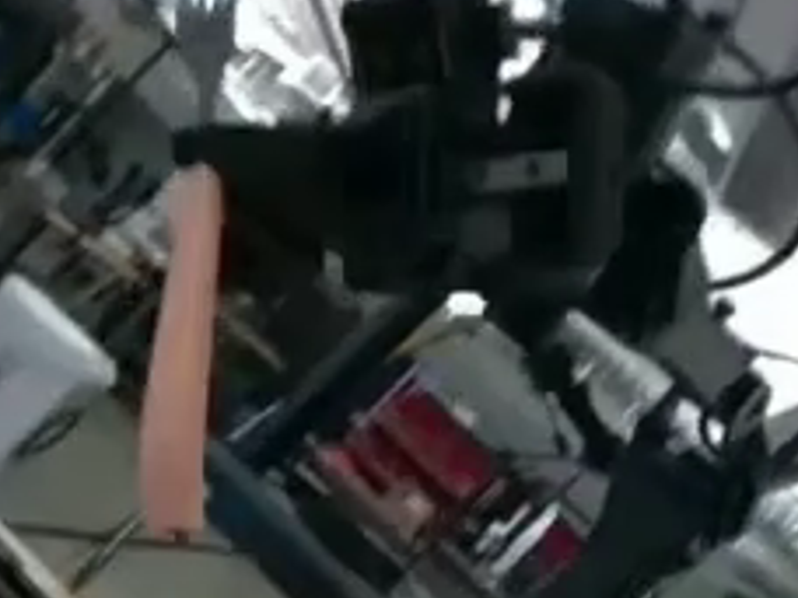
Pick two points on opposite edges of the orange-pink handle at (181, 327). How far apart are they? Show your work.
Real span ≈ 11.1 cm
Endpoints: (169, 534), (192, 167)
Span in the image = √((192 − 169)² + (534 − 167)²) = 368 px
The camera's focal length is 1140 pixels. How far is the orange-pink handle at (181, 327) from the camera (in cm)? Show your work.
Depth = focal length × real span ÷ span in the image = 1140 × 11.1 ÷ 368 = 34.4 cm
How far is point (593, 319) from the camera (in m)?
0.505
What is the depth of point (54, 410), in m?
3.998
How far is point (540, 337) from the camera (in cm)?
50.8
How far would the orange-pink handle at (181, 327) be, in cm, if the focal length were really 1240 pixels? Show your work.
Depth = focal length × real span ÷ span in the image = 1240 × 11.1 ÷ 368 = 37.4 cm
